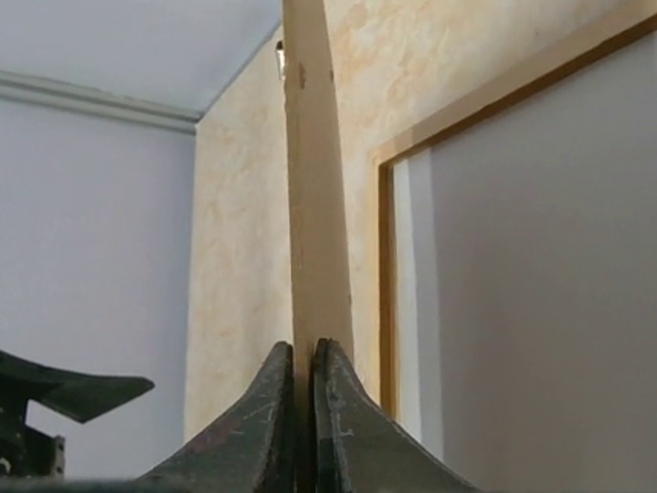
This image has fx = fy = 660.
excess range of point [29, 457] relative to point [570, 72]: 0.137 m
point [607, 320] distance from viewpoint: 0.319 m
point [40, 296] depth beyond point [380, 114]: 0.361 m
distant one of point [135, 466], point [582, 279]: point [135, 466]
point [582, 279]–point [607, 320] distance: 0.026 m
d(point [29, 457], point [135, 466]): 0.428 m
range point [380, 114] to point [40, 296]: 0.587 m
